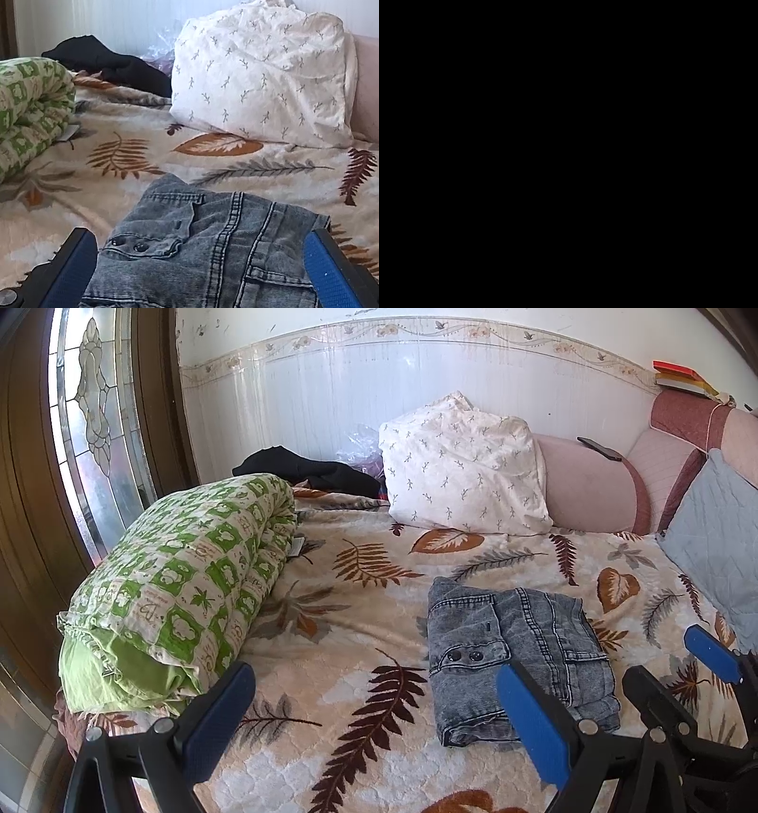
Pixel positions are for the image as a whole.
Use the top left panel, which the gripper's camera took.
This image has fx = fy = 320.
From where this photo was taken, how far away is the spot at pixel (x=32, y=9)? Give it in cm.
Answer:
About 112 cm.
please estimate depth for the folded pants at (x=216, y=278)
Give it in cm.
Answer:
About 24 cm.
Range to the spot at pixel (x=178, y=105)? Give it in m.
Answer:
About 0.66 m.
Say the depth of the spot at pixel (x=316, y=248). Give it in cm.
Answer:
About 11 cm.
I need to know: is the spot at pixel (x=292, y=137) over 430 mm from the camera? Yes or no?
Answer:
Yes.
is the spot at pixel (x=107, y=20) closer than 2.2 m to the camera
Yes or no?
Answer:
Yes.
